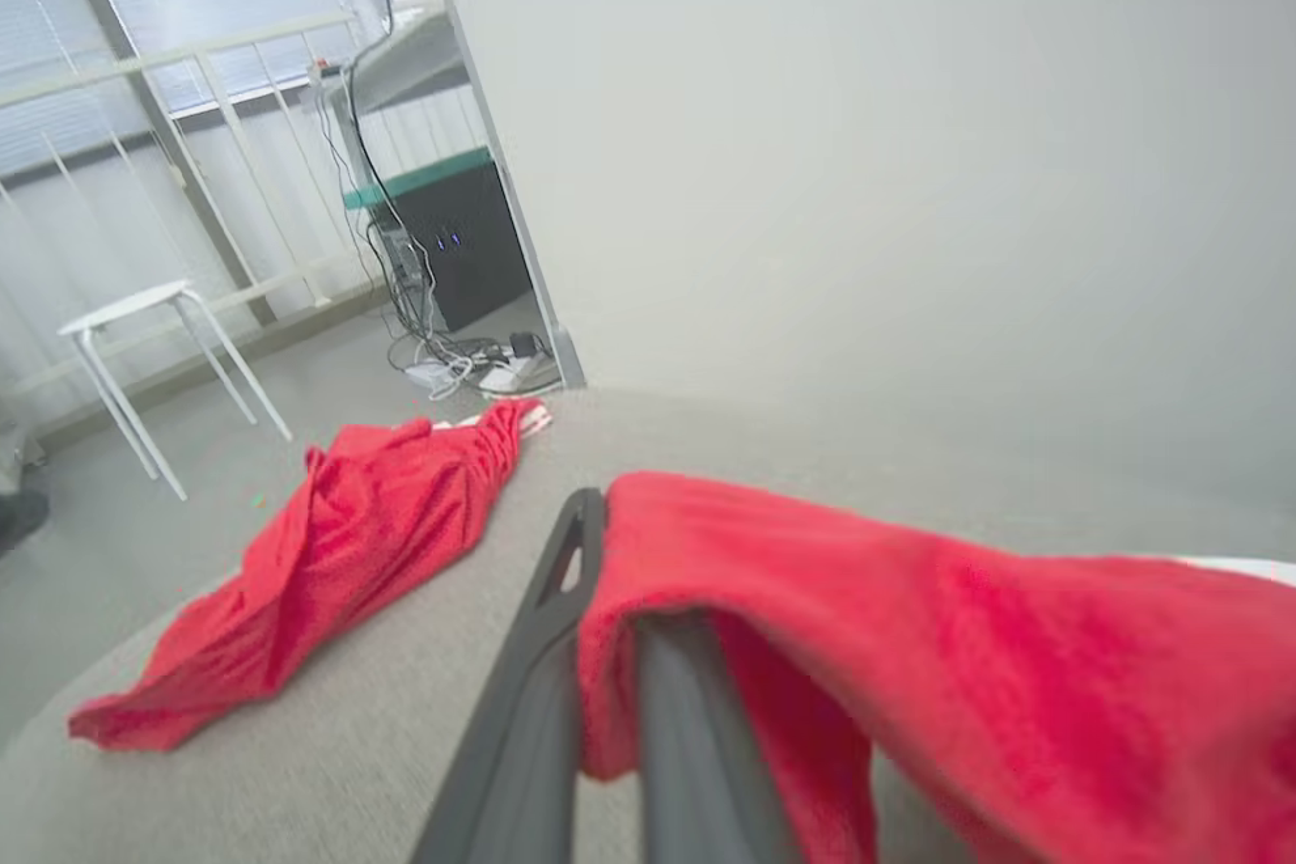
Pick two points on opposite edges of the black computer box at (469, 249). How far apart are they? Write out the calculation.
Physical span: about 45.3 cm
Endpoints: (442, 178), (492, 310)
Span in the image = sqrt((492 - 442)^2 + (310 - 178)^2) = 141 px
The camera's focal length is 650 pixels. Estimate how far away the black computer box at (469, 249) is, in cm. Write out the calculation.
Distance from the camera = focal length * physical span / span in the image = 650 * 45.3 / 141 = 208.8 cm
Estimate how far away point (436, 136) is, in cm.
265.5
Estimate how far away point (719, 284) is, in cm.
79.6
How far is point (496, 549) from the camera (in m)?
0.357
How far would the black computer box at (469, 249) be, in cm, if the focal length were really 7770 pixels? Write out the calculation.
Distance from the camera = focal length * physical span / span in the image = 7770 * 45.3 / 141 = 2496.3 cm
